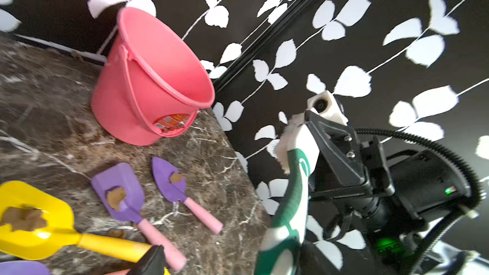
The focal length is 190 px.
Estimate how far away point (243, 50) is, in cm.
76.9
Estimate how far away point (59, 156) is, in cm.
29.3
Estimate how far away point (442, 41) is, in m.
0.528
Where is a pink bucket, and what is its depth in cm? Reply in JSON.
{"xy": [154, 87], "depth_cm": 29.5}
